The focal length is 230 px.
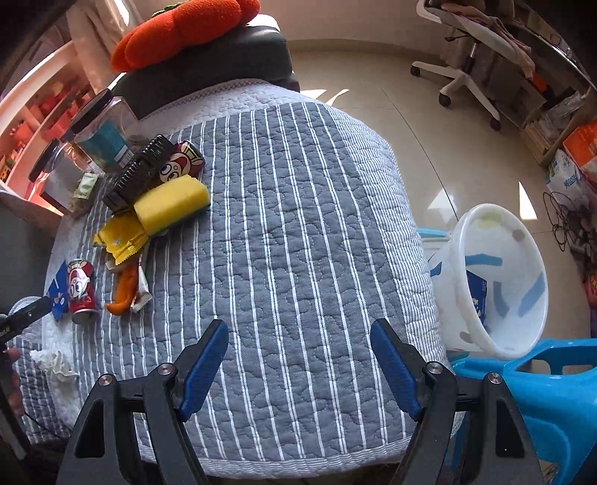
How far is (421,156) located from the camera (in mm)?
623

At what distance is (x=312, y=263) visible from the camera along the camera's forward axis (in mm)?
238

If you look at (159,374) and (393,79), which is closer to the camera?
(159,374)

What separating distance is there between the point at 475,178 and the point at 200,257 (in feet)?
2.80

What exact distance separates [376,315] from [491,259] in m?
0.24

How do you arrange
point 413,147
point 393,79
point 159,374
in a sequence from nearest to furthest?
point 159,374
point 413,147
point 393,79

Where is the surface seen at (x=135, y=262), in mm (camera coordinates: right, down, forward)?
(-201, 0, 230)

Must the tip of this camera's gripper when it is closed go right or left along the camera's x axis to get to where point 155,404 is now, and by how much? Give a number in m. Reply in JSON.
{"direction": "left", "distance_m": 0.047}

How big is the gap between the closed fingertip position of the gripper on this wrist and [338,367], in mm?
103

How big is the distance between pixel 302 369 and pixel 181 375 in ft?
0.51

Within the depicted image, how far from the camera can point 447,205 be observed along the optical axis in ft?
1.83

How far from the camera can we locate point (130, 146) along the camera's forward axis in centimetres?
28.2

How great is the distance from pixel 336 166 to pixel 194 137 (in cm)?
23.8

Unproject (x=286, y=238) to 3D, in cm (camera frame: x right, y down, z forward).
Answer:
(-1.5, -2.6, 25.0)

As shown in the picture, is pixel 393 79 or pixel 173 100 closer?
pixel 173 100

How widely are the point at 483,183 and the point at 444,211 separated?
10.58 inches

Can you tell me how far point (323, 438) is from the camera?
0.18 m

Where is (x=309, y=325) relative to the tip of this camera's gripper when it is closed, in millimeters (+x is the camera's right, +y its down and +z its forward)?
(8, 24, 87)

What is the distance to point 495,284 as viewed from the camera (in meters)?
0.28

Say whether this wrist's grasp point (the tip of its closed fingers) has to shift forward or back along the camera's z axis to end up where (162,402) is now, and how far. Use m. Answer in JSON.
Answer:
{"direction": "back", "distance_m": 0.075}

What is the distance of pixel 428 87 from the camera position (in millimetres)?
792

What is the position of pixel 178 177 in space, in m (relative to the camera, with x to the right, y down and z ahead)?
(-0.159, -0.112, 0.258)

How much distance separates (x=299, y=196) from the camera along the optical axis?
0.26 meters

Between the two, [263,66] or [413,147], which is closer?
[263,66]

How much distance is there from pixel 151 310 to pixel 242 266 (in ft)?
0.42

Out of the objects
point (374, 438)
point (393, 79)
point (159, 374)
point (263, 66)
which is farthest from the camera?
point (393, 79)

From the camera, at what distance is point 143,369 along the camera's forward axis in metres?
0.21
